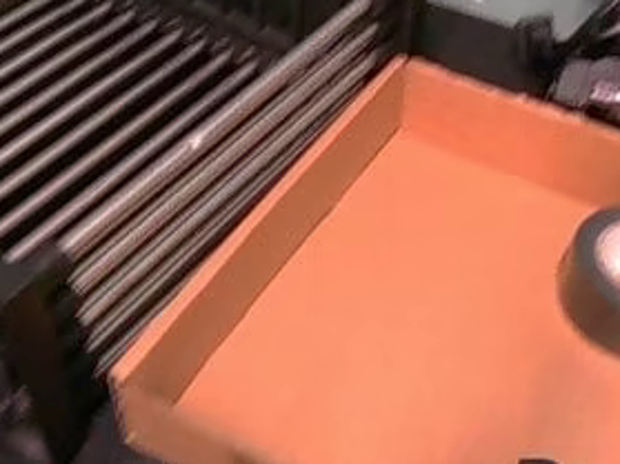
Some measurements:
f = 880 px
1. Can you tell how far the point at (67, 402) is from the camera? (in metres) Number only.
0.276
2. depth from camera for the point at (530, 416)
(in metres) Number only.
0.305
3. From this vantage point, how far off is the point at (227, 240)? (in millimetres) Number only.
309
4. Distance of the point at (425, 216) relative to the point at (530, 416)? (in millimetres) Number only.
103
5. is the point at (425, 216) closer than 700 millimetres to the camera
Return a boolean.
true
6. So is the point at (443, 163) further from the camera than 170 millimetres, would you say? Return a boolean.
true
